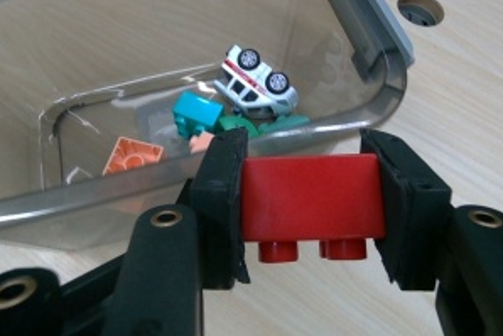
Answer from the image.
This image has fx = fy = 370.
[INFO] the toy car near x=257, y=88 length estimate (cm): 6.0
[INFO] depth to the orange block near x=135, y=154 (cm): 25.2
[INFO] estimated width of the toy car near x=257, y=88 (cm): 4.2
